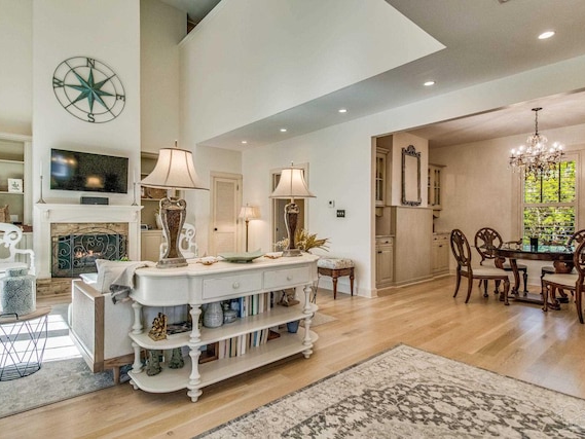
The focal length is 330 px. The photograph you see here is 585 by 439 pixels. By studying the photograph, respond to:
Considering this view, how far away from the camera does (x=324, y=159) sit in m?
5.79

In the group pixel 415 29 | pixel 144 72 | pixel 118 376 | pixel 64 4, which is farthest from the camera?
pixel 144 72

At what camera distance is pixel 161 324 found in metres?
2.19

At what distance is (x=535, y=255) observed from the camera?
14.4 feet

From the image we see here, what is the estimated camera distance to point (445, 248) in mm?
7238

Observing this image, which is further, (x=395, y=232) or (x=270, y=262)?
(x=395, y=232)

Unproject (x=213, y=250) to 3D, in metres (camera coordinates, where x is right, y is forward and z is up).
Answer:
(-1.75, 7.26, -0.68)

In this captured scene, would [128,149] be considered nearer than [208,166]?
Yes

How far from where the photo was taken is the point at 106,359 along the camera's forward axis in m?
2.26

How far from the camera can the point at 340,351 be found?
2939 mm

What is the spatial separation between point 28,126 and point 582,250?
27.7ft

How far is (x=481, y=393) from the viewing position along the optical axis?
7.39ft

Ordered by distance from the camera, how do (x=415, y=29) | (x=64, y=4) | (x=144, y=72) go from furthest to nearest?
(x=144, y=72) → (x=64, y=4) → (x=415, y=29)

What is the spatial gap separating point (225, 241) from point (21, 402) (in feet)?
17.9

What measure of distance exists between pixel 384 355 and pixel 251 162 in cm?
548

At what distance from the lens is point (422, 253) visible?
6.35 metres

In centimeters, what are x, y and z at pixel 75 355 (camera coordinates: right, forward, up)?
(-186, 279, -116)

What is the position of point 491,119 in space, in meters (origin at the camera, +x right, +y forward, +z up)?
(3.27, 5.51, 1.64)

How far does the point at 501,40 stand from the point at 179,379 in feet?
12.1

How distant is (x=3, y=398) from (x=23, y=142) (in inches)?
199

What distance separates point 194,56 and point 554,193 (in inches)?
298

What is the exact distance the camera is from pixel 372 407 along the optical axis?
206 cm

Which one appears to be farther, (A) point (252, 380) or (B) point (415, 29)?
(B) point (415, 29)
